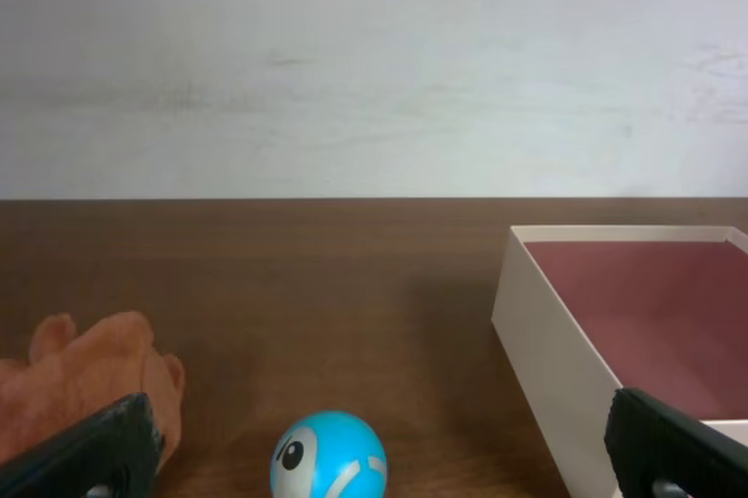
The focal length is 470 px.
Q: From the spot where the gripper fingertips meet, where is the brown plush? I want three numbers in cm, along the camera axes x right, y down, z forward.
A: (-17.6, 3.9, 12.7)
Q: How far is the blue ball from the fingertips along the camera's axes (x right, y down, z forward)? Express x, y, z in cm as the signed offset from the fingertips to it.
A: (-2.6, 6.3, 12.4)
